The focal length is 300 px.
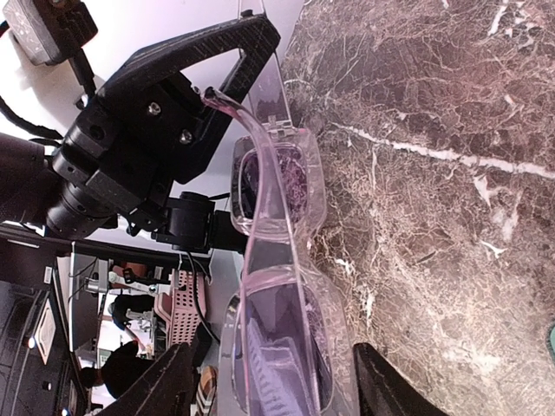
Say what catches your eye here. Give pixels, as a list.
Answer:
- sunglasses (277, 260)

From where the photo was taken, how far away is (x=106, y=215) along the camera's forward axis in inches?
6.94

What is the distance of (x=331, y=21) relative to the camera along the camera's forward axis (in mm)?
347

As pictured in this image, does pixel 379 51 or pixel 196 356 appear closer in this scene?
pixel 379 51

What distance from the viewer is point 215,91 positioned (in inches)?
4.83

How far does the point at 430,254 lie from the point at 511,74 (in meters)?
0.125

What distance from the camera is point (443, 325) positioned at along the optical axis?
150mm

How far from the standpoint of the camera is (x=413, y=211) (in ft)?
0.633

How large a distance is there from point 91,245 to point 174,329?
11.65 inches

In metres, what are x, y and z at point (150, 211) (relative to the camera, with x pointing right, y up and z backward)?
(-0.057, -0.001, -0.135)

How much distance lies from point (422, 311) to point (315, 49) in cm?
36.5

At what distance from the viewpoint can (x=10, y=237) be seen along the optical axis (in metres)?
0.600

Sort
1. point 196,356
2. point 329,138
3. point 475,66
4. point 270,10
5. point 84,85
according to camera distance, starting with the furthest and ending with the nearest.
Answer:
point 196,356 → point 270,10 → point 329,138 → point 475,66 → point 84,85

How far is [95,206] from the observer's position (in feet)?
0.538

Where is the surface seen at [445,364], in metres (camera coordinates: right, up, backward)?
(0.105, -0.093, -0.140)

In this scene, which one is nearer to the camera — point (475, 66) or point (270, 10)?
point (475, 66)

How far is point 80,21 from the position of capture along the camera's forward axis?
0.104 meters

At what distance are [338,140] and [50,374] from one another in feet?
18.057
